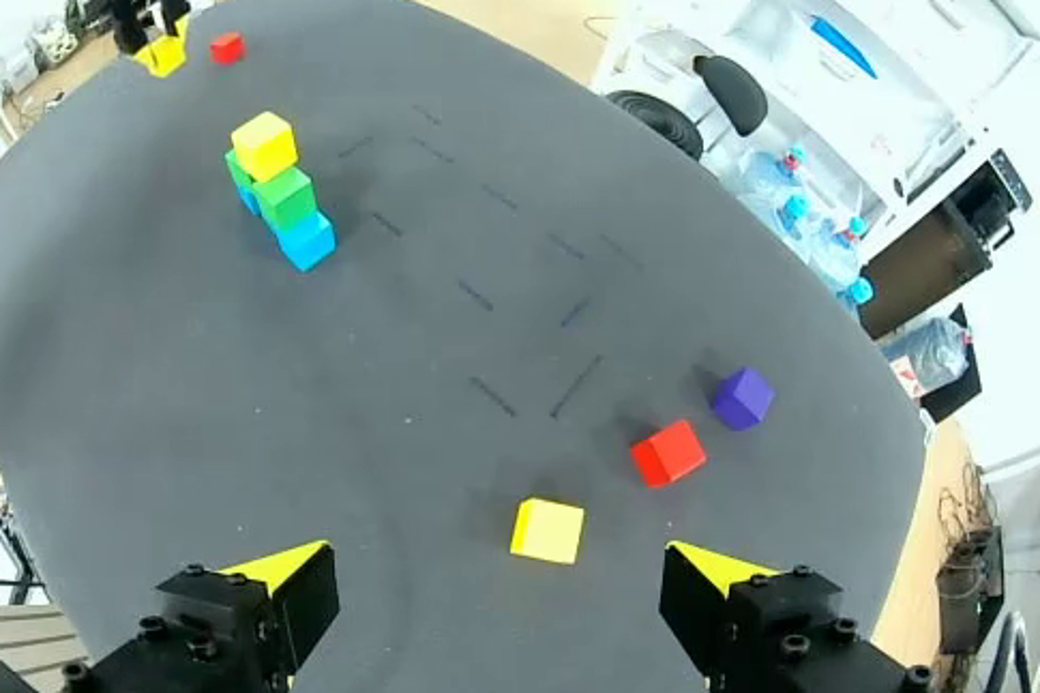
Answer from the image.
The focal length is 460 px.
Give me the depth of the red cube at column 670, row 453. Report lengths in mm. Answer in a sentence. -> The z-distance from the camera to the red cube at column 670, row 453 is 259 mm.
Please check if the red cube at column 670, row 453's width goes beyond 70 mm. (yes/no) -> No
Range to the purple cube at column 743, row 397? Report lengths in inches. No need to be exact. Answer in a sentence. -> The range from the camera to the purple cube at column 743, row 397 is 11 in.
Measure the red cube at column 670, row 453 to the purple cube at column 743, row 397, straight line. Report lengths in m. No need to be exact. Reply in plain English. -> Straight-line distance, the red cube at column 670, row 453 to the purple cube at column 743, row 397: 0.08 m.
